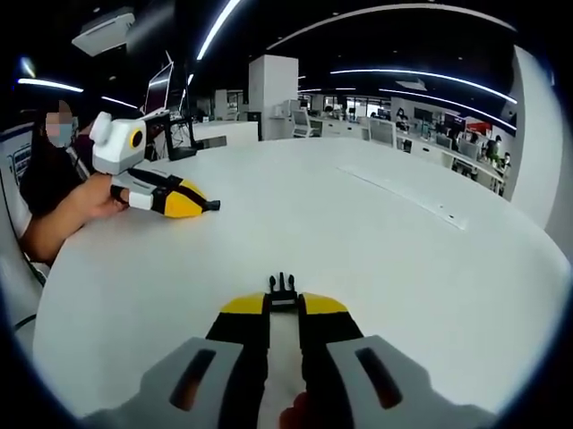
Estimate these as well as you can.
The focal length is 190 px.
What is the depth value of the table at (403, 268)? No need to be exact.
15 cm.
Does the gap between the lens and the surface at (325, 291) exceed 20 cm? (Y/N)
N.
Compute the depth of the buckle at (283, 287) in camera coordinates. No need to be exact.
14 cm.
i need the depth for the surface at (338, 54)
No need to be exact.
319 cm.
Please tell me the depth of the surface at (150, 200) as seen from the camera. No need to be exact.
19 cm.
How far away does the surface at (312, 122) sit from the point where this was shot? No need to be exact.
316 cm.
